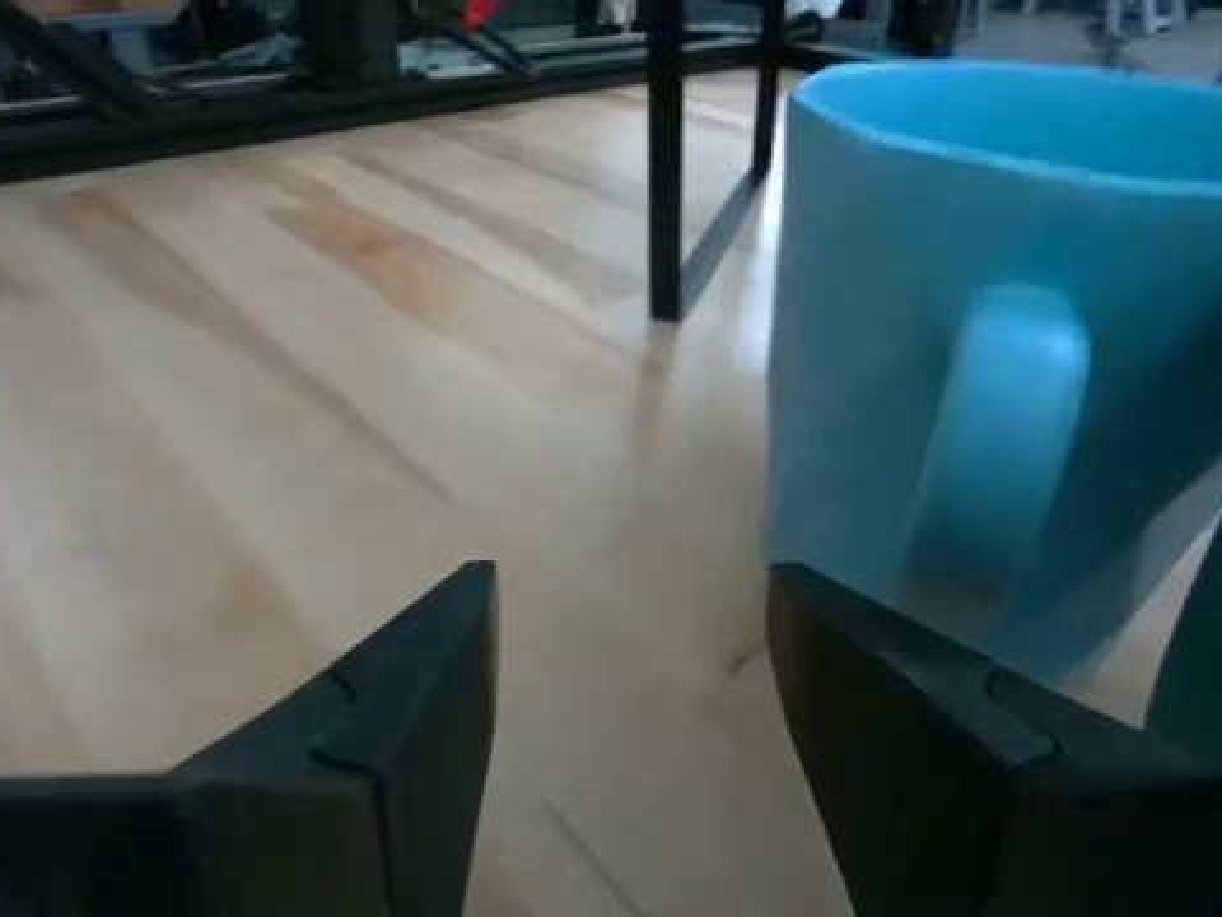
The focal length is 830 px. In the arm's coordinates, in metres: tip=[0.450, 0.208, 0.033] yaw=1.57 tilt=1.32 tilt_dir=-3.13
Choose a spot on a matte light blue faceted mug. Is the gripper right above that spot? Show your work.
Matte light blue faceted mug: pixel (1065, 225)
Going straight down, the gripper lands at: (647, 792)
Error right in the picture ≈ 0.048 m
Error up in the picture ≈ 0.015 m
Picture right, in the arm's axes = (cos(yaw), sin(yaw)) = (cos(1.57), sin(1.57)) = (0.001, 1.000)
Picture up, in the arm's axes = (-sin(yaw), cos(yaw)) = (-1.000, 0.001)
Move = error right * picture right + error up * picture up = 0.048 * (0.001, 1.000) + 0.015 * (-1.000, 0.001) = (-0.015, 0.048) m
Goal = tip + move = (0.450, 0.208) + (-0.015, 0.048) = (0.435, 0.256) m
Length of the move = sqrt((-0.015)^2 + 0.048^2) = 0.050 m
Lined up (within 0.02 m)? 0.050 >= 0.02, so no
